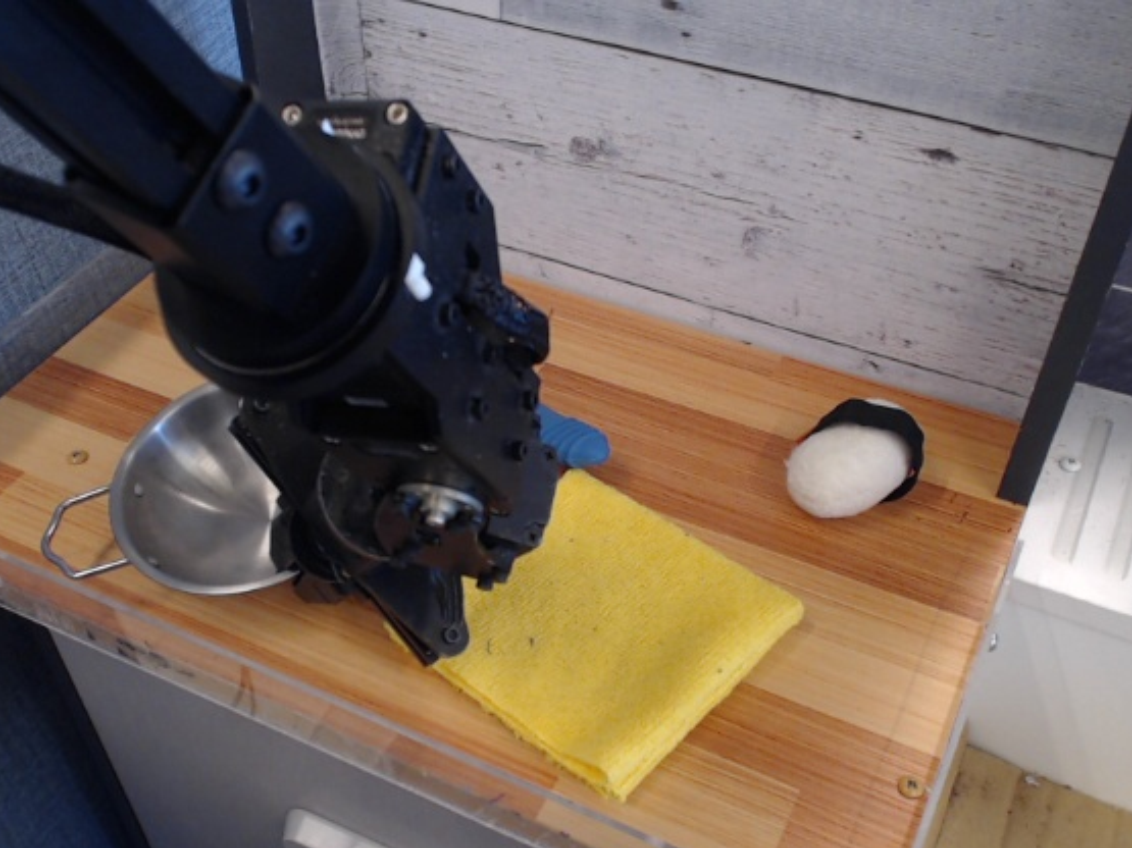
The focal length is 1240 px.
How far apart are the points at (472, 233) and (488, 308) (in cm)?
1.7
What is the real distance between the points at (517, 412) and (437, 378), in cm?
4.0
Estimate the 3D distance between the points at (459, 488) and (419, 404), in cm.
3.0
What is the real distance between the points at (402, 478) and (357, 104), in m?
0.08
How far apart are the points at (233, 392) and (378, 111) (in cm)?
5.7
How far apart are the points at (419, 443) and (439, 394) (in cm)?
1.4
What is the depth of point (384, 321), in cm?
19.9
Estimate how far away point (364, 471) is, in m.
0.26
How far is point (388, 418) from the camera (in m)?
0.24
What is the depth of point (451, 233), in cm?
23.1
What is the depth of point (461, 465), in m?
0.25
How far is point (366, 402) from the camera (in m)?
0.24
